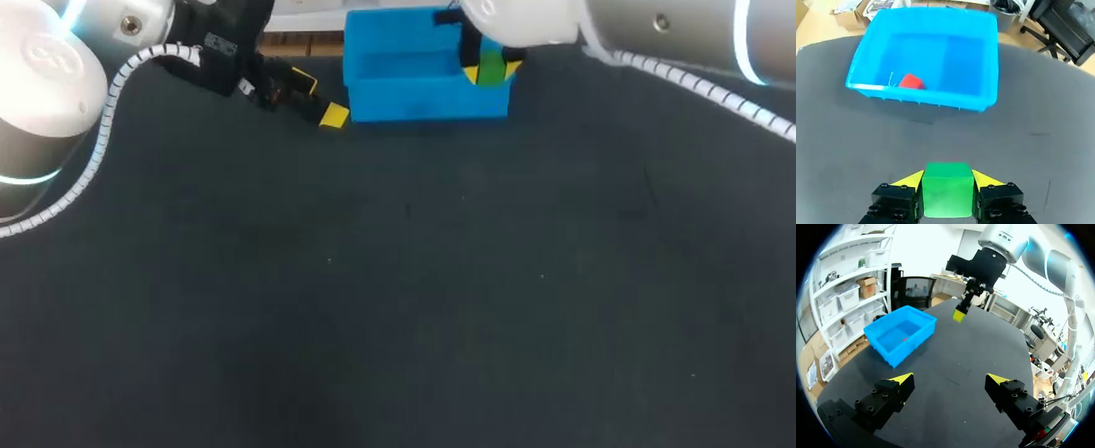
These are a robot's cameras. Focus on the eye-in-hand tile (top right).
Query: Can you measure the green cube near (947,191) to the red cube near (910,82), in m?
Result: Straight line: 0.183 metres.
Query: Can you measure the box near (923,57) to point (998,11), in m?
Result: Straight line: 1.001 metres.
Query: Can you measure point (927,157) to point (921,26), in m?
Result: Straight line: 0.246 metres.
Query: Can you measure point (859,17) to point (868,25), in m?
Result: Straight line: 0.141 metres.
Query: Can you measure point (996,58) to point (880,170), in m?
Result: Straight line: 0.256 metres.
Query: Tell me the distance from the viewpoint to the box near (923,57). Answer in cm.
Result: Maybe 27.7 centimetres.
